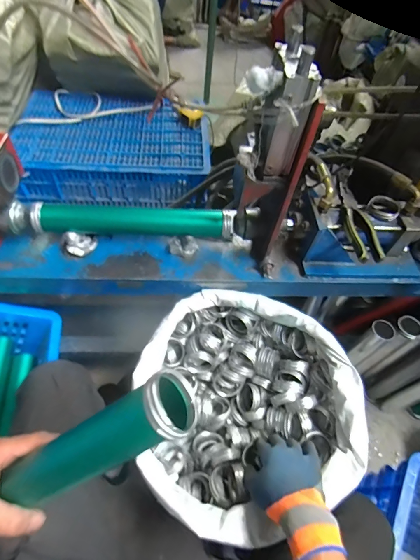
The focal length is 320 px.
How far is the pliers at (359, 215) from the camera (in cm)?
61.1
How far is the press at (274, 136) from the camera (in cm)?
52.4
